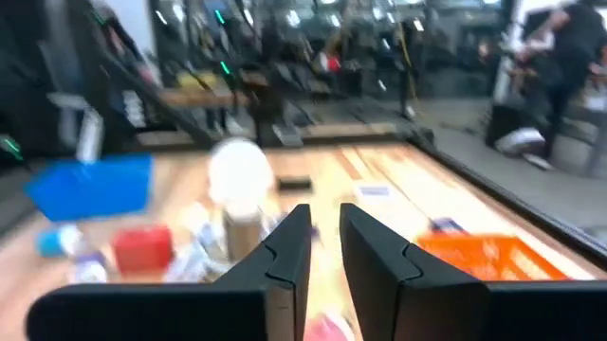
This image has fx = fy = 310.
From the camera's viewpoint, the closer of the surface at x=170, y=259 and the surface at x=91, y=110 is the surface at x=170, y=259.
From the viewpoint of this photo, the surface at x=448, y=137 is 3709 millimetres away.
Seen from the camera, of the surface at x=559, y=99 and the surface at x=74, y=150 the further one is the surface at x=559, y=99.
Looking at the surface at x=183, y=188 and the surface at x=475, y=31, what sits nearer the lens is the surface at x=183, y=188.
